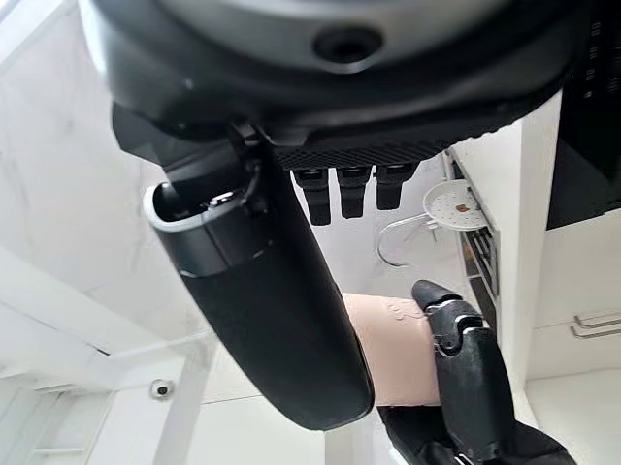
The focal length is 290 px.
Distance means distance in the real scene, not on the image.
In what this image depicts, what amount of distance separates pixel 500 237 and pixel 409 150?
578mm

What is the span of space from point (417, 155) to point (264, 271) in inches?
1.95

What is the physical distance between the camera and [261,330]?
0.075 meters

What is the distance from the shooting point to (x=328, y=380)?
89 millimetres

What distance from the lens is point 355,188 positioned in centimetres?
16.1

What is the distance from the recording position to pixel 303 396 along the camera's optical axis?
89mm

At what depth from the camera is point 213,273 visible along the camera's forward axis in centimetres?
6.6

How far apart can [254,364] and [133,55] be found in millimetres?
72

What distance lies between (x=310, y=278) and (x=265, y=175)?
27 mm

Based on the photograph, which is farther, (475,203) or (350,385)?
(475,203)

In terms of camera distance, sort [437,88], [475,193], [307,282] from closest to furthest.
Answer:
[437,88], [307,282], [475,193]

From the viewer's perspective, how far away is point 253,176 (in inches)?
2.44

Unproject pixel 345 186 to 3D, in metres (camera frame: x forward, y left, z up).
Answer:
(0.162, -0.020, 0.032)

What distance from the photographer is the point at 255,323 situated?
73 mm

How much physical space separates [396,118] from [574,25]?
28mm

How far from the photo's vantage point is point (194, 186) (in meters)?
0.062

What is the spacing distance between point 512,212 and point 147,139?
51.5cm

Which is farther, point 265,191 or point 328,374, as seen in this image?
point 328,374

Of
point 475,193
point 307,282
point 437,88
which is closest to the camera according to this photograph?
point 437,88

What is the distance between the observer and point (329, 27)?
40 millimetres

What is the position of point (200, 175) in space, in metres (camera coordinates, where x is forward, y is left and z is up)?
(0.061, 0.022, 0.014)

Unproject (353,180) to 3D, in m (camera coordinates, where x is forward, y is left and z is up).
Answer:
(0.153, -0.023, 0.033)
